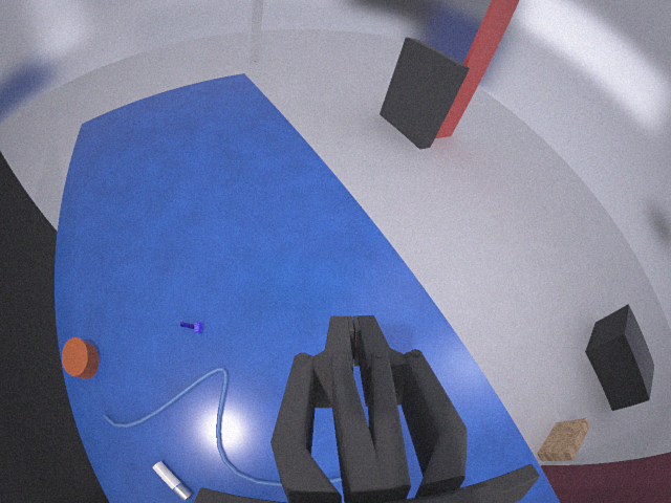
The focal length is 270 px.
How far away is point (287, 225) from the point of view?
389mm

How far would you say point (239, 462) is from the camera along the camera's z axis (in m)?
0.212

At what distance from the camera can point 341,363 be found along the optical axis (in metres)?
0.095

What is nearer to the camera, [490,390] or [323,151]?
[490,390]

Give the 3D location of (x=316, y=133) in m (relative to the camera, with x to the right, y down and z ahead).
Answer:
(-0.123, -0.751, 1.587)

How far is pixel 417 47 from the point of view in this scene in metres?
1.318

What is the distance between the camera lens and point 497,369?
0.962 meters

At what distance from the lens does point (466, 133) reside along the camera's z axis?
2.098m

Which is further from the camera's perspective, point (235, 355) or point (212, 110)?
point (212, 110)

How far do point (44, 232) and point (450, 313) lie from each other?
1638 mm

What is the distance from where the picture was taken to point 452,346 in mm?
333

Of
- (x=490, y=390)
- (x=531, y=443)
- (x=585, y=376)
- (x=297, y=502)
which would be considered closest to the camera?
(x=297, y=502)

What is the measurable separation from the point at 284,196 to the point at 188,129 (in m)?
0.303

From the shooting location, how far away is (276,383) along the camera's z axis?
271 mm

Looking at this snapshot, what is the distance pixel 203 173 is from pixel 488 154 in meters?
2.328

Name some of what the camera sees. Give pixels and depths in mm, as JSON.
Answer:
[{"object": "bolt", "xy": [193, 326], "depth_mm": 276}, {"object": "battery", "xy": [172, 481], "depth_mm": 170}, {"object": "cylinder", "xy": [80, 358], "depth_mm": 197}]

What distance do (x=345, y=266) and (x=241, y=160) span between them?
27.4cm

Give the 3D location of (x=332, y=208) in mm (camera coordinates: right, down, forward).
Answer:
(-4, -70, 424)
